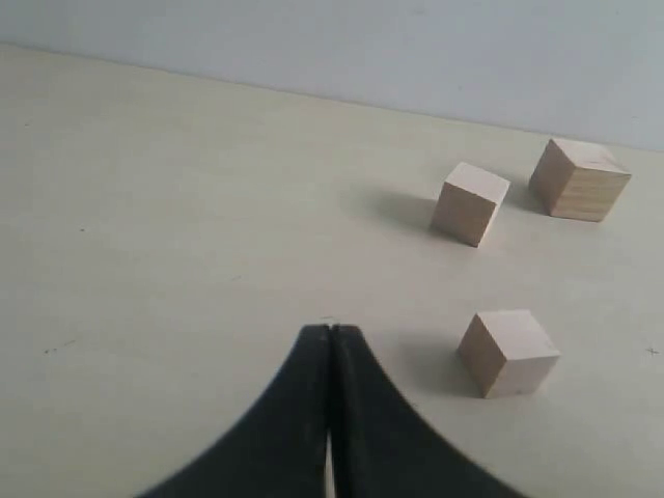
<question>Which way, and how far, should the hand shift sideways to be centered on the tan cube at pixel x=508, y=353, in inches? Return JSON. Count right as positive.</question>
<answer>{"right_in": 4.2}</answer>
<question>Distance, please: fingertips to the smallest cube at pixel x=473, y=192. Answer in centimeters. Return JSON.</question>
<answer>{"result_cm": 34.3}</answer>
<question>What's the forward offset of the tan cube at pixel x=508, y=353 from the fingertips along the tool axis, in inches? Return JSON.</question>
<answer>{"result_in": 6.3}</answer>
